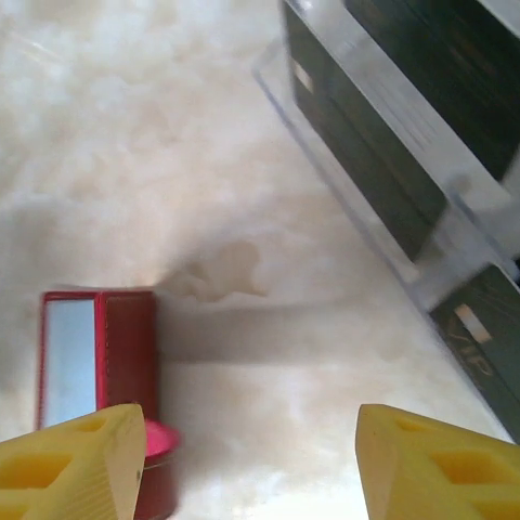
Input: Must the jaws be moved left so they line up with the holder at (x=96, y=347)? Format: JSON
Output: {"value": true}
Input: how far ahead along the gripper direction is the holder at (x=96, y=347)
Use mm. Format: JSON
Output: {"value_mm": 76}
